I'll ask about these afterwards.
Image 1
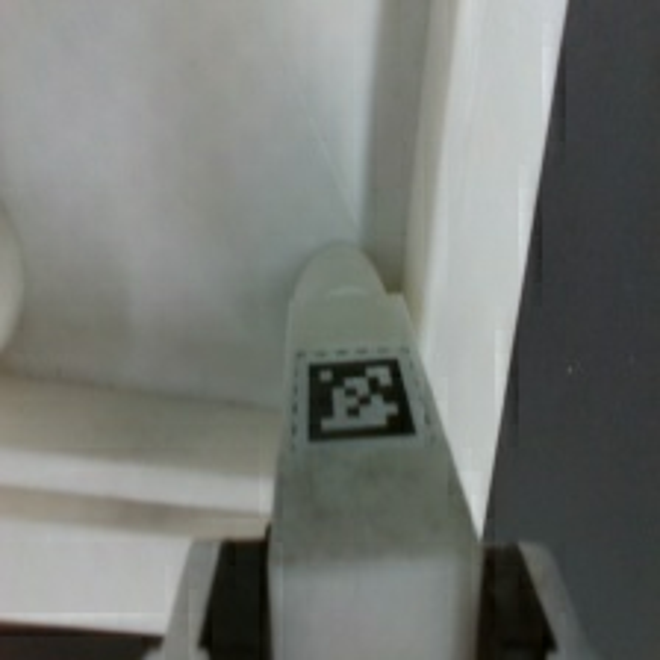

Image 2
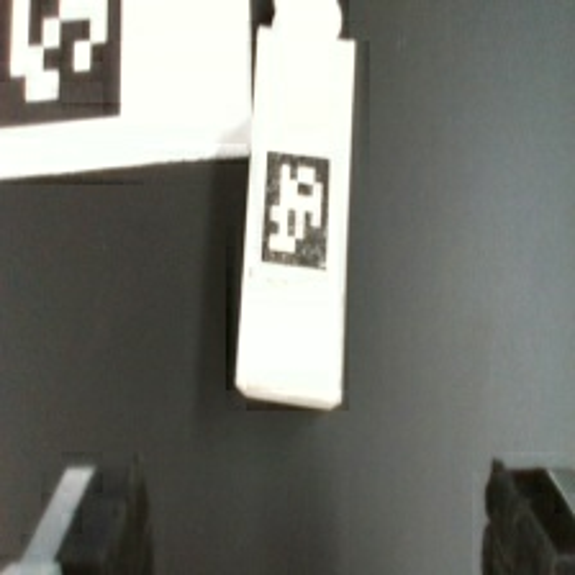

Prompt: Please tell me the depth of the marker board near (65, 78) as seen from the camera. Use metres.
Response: 0.15 m

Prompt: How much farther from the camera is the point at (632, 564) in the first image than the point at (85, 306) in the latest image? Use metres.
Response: 0.04 m

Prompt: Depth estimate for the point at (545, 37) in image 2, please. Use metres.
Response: 0.16 m

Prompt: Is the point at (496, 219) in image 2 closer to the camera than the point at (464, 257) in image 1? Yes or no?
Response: no

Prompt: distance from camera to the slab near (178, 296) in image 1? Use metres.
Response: 0.15 m

